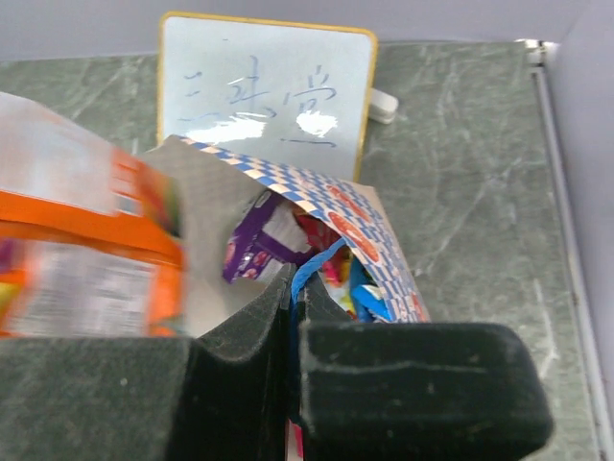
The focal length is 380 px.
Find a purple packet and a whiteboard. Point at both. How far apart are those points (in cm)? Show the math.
Purple packet: at (267, 240), depth ≈ 43.3 cm
Whiteboard: at (270, 90), depth ≈ 51.3 cm
Difference across the image ≈ 20.1 cm
Depth difference = 51.3 - 43.3 = 8.0 cm
Straight-line distance = sqrt(difference across the image^2 + depth difference^2) = sqrt(20.1^2 + 8.0^2) = 21.6 cm
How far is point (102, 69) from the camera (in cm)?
66.3
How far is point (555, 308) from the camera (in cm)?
48.8
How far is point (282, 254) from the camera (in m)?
0.438
